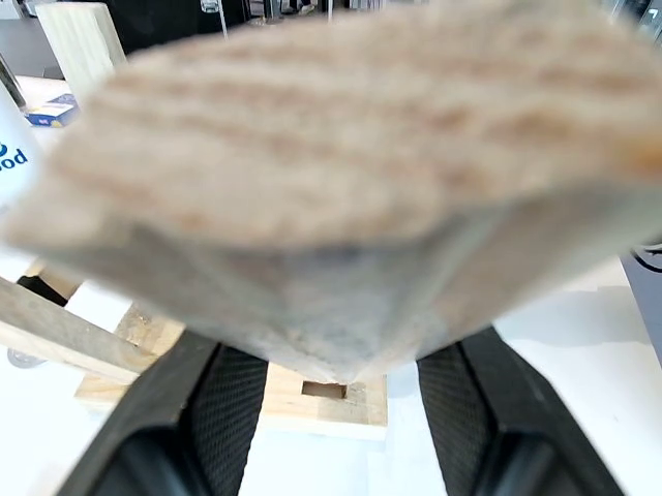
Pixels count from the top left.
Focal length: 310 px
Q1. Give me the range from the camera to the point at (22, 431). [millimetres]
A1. 238 millimetres

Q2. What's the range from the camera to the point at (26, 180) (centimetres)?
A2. 39.0 centimetres

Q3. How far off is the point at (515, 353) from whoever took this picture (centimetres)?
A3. 6.4 centimetres

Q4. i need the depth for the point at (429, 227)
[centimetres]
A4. 4.2 centimetres

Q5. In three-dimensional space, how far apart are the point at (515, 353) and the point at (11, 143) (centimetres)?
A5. 54.2 centimetres

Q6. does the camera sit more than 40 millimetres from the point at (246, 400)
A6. yes

